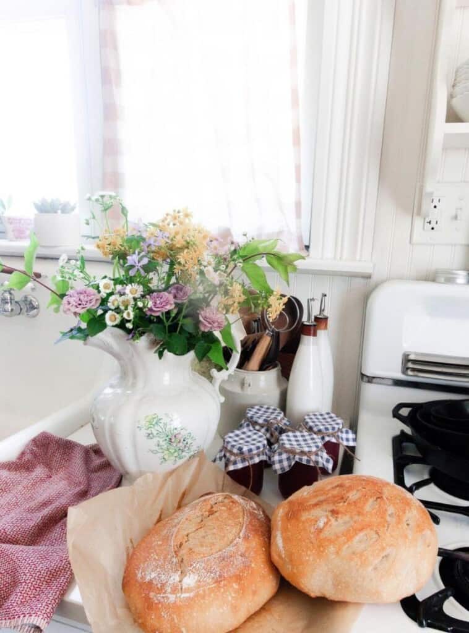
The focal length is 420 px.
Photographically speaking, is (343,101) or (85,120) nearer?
(343,101)

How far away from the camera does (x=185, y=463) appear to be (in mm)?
601

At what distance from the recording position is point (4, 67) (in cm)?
136

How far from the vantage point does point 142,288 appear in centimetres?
56

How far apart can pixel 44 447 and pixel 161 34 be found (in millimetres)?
980

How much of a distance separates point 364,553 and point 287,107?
3.01 feet

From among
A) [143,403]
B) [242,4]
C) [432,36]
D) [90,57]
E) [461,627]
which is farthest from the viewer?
[90,57]

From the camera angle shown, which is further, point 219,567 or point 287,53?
point 287,53

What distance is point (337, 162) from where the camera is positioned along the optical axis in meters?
0.87

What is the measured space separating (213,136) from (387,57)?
42cm

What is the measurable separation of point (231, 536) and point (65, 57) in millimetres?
1402

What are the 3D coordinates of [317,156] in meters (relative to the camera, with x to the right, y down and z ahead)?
(0.17, -0.33, 0.88)

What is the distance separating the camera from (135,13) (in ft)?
3.48

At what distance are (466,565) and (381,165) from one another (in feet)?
2.31

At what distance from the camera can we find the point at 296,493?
0.51m

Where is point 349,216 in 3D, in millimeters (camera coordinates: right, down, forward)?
(243, -210, 890)

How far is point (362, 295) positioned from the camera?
922mm

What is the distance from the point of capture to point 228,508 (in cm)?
50

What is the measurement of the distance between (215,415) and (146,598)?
0.28 m

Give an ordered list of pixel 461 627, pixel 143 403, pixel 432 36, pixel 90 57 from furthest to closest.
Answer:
pixel 90 57 > pixel 432 36 > pixel 143 403 > pixel 461 627

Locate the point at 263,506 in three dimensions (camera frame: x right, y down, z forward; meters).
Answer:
(0.04, 0.27, 0.60)

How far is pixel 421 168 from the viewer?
0.84m
